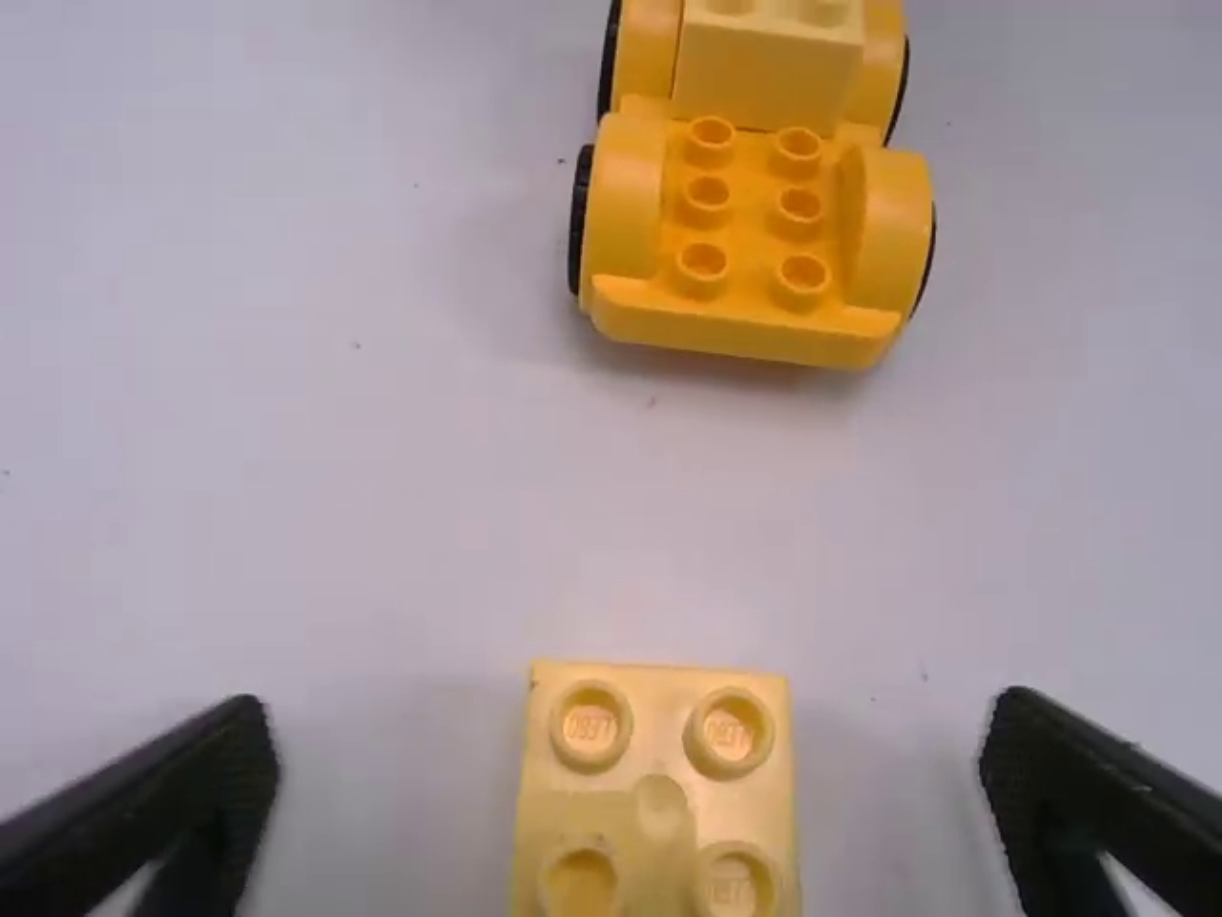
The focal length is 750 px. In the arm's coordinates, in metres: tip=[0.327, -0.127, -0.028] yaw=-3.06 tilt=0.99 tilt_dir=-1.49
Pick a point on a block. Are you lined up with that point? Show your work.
Block: at (655, 801)
Going straight down, the gripper lands at: (631, 736)
Offset right in the picture ~ 0.002 m
Offset up in the picture ~ -0.009 m
Picture right, in the arm's axes = (cos(yaw), sin(yaw)) = (cos(-3.06), sin(-3.06)) = (-0.997, -0.082)
Picture up, in the arm's axes = (-sin(yaw), cos(yaw)) = (0.082, -0.997)
Move = offset right * picture right + offset up * picture up = 0.002 * (-0.997, -0.082) + (-0.009) * (0.082, -0.997) = (-0.003, 0.009) m
Target = tip + move = (0.327, -0.127) + (-0.003, 0.009) = (0.324, -0.118) m
Length of the move = sqrt((-0.003)**2 + 0.009**2) = 0.009 m
Lined up (within 0.02 m)? 0.009 < 0.02, so yes
